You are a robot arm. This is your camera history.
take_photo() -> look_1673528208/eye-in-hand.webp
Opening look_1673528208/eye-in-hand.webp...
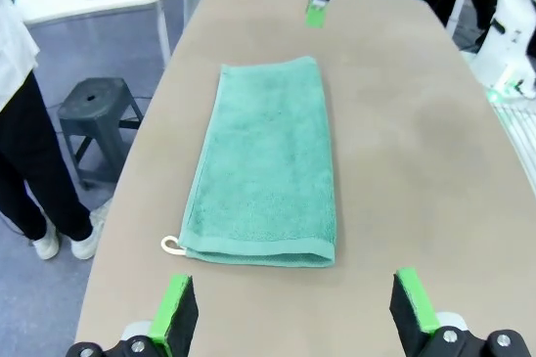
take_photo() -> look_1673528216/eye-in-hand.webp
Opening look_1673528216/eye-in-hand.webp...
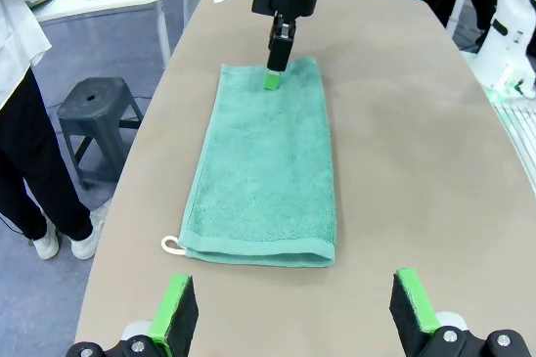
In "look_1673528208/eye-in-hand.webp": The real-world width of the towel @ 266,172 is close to 172 mm.
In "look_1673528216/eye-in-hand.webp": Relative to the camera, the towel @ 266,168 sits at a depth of 453 mm.
